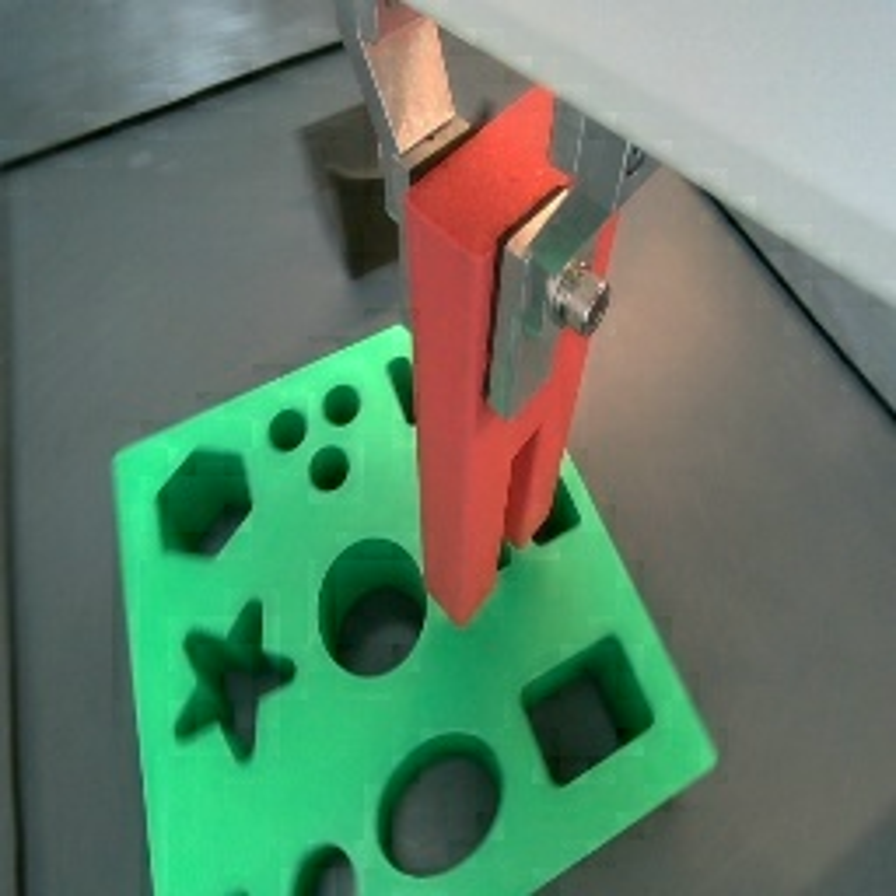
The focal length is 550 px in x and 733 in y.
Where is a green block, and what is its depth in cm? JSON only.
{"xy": [264, 526], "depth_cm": 28.1}
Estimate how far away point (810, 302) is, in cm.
39.0
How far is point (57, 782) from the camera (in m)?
0.280
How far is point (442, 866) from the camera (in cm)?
26.0
